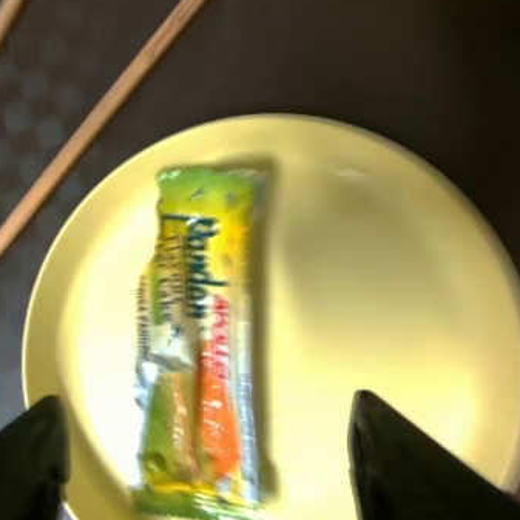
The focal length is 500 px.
tool-frame up/down offset to the green-and-orange snack wrapper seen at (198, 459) ... Down 8.2 cm
the green-and-orange snack wrapper forward separation from the gripper tips along the gripper's axis ... 7.1 cm
the plate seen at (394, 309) depth from viewpoint ... 19.6 cm
the plate left/right from fingers ... Right 7.6 cm
